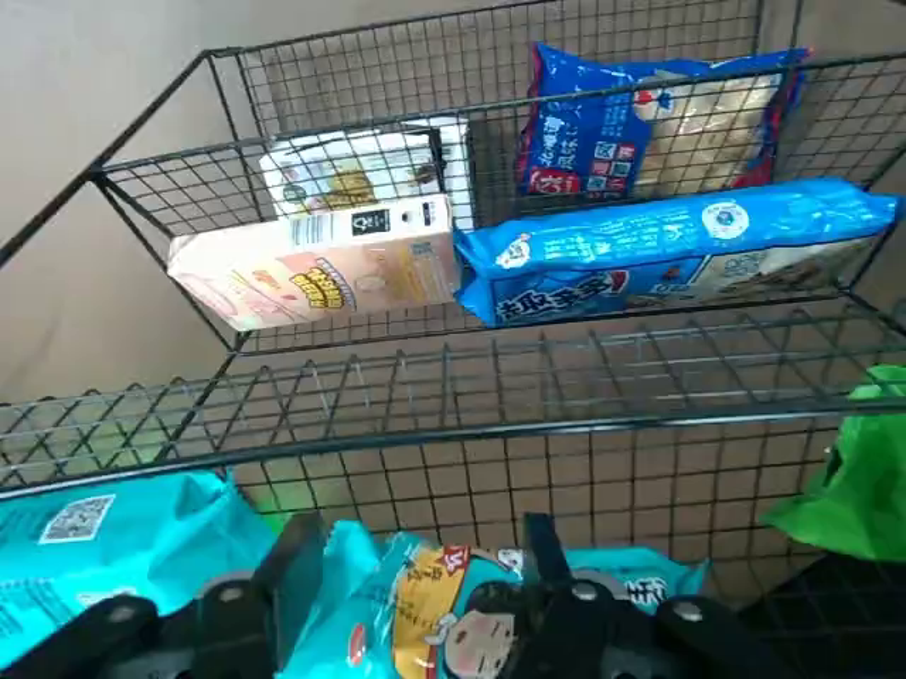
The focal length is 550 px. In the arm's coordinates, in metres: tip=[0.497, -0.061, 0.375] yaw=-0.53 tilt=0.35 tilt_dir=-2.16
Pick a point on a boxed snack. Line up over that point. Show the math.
Boxed snack: at (373, 258)
Going straight down, the gripper lands at: (424, 533)
Gap right in the picture ≈ -0.040 m
Gap up in the picture ≈ 0.025 m
Picture right, in the arm's axes = (cos(yaw), sin(yaw)) = (cos(-0.53), sin(-0.53)) = (0.863, -0.506)
Picture up, in the arm's axes = (-sin(yaw), cos(yaw)) = (0.506, 0.863)
Move = gap right × picture right + gap up × picture up = -0.040 × (0.863, -0.506) + 0.025 × (0.506, 0.863) = (-0.022, 0.042) m
Target = tip + move = (0.497, -0.061) + (-0.022, 0.042) = (0.475, -0.019) m
Length of the move = √((-0.022)² + 0.042²) = 0.047 m
Lined up already (within 0.02 m)? 0.047 ≥ 0.02, so no
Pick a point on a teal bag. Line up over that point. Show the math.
Teal bag: at (152, 538)
Going straight down, the gripper lands at: (424, 533)
Gap right in the picture ≈ -0.084 m
Gap up in the picture ≈ -0.007 m
Picture right, in the arm's axes = (cos(yaw), sin(yaw)) = (cos(-0.53), sin(-0.53)) = (0.863, -0.506)
Picture up, in the arm's axes = (-sin(yaw), cos(yaw)) = (0.506, 0.863)
Move = gap right × picture right + gap up × picture up = -0.084 × (0.863, -0.506) + (-0.007) × (0.506, 0.863) = (-0.076, 0.036) m
Target = tip + move = (0.497, -0.061) + (-0.076, 0.036) = (0.421, -0.025) m
Length of the move = √((-0.076)² + 0.036²) = 0.084 m
Lined up already (within 0.02 m)? 0.084 ≥ 0.02, so no
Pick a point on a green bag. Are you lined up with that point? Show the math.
Green bag: at (851, 509)
Going straight down, the gripper lands at: (424, 533)
Gap right in the picture ≈ 0.109 m
Gap up in the picture ≈ 0.018 m
Picture right, in the arm's axes = (cos(yaw), sin(yaw)) = (cos(-0.53), sin(-0.53)) = (0.863, -0.506)
Picture up, in the arm's axes = (-sin(yaw), cos(yaw)) = (0.506, 0.863)
Move = gap right × picture right + gap up × picture up = 0.109 × (0.863, -0.506) + 0.018 × (0.506, 0.863) = (0.103, -0.040) m
Target = tip + move = (0.497, -0.061) + (0.103, -0.040) = (0.600, -0.101) m
Length of the move = √(0.103² + (-0.040)²) = 0.110 m
Lined up (within 0.02 m)? 0.110 ≥ 0.02, so no
